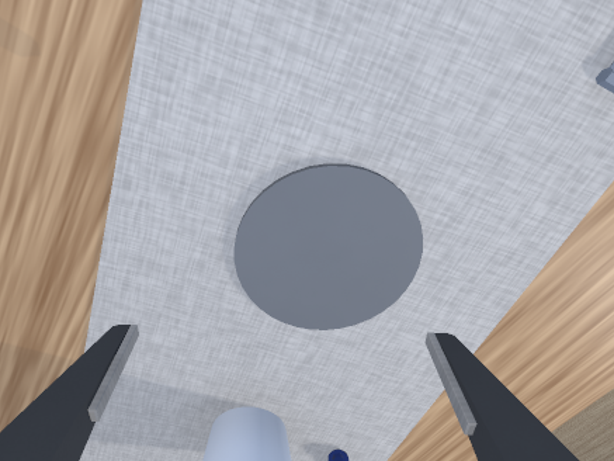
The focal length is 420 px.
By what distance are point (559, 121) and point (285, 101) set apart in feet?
0.420

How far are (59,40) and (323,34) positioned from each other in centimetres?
11.4

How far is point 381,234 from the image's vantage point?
0.754 ft

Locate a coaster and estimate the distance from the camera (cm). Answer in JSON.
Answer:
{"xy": [328, 246], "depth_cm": 23.1}

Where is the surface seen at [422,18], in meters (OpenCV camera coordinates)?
(0.047, -0.087, 0.190)

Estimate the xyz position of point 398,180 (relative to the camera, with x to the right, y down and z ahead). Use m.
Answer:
(0.045, -0.024, 0.222)

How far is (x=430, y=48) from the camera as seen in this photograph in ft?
0.643

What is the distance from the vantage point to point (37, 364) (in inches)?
10.23

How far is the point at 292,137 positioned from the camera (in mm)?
207

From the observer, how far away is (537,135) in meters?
0.218

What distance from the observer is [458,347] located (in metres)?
0.142

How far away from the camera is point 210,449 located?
10.43 inches

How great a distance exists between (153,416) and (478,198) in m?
0.254

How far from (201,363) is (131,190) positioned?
0.123 meters

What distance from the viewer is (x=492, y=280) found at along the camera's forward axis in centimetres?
25.4
